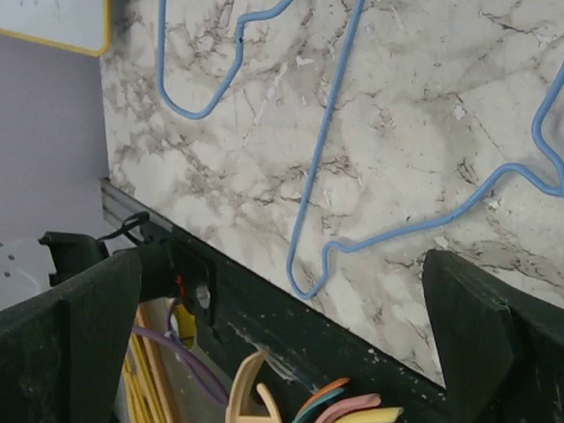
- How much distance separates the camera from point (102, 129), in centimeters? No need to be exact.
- Estimated at 78 centimeters.
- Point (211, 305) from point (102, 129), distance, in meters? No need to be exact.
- Around 0.40 meters.
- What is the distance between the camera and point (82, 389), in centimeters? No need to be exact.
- Roughly 11 centimeters.
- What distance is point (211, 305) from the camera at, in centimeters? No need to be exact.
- About 51 centimeters from the camera.
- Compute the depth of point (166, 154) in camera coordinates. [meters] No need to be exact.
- Close to 0.56 meters.
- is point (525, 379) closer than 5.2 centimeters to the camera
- No.
